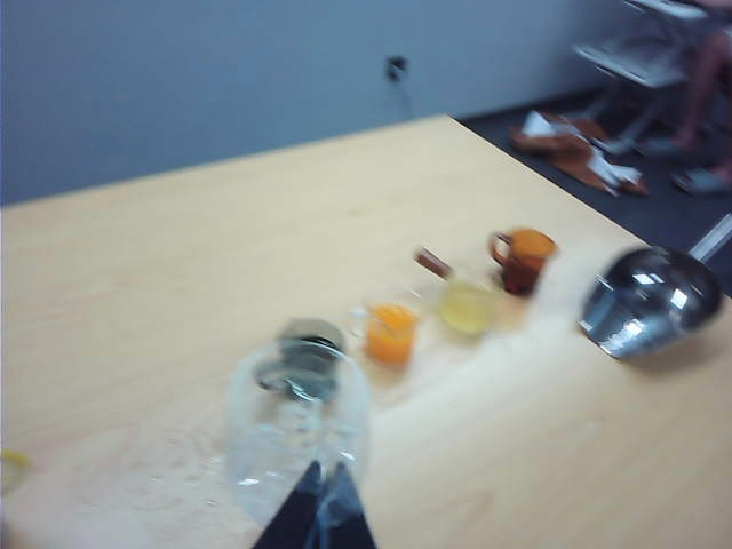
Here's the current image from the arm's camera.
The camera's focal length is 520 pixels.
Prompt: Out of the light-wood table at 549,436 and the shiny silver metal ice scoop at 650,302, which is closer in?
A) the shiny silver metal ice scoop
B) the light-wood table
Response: B) the light-wood table

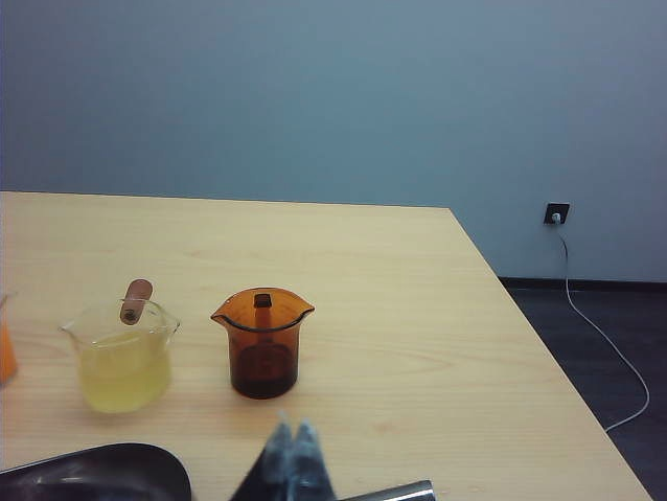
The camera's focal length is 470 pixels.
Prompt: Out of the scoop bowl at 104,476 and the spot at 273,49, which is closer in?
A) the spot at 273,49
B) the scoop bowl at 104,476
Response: B) the scoop bowl at 104,476

